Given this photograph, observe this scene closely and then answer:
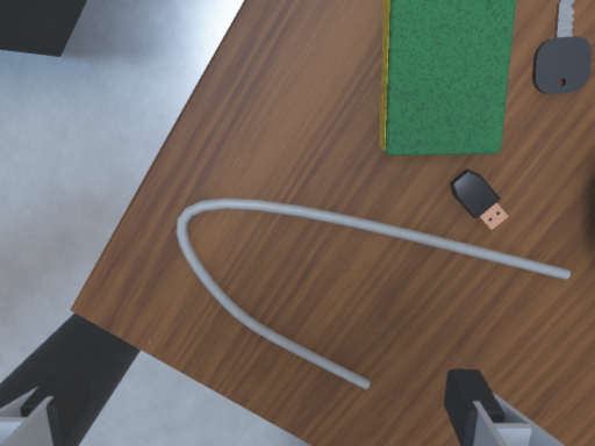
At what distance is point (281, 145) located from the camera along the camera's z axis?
0.852ft

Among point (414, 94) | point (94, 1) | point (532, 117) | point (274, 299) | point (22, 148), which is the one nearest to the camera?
point (414, 94)

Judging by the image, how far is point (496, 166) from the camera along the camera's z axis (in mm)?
259

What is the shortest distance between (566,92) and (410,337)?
16.3 centimetres

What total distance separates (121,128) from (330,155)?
73.0cm

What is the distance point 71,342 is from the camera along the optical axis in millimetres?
464

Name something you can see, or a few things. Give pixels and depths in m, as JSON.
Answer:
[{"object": "USB stick", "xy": [478, 198], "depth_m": 0.255}, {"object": "key", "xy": [563, 57], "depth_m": 0.239}, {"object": "sponge", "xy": [445, 76], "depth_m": 0.221}]

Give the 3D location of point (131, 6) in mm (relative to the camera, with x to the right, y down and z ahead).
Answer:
(-292, -382, 823)

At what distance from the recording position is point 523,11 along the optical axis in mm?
237

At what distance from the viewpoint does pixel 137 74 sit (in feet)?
2.806

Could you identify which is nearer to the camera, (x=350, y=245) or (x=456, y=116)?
(x=456, y=116)

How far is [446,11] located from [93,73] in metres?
0.802

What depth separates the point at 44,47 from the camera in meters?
0.786

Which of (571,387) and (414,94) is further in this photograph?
(571,387)

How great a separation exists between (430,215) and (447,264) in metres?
0.032

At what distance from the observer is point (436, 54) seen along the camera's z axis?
0.715ft

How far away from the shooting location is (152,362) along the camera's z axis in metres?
1.025

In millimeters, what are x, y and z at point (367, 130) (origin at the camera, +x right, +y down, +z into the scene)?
(39, -51, 256)
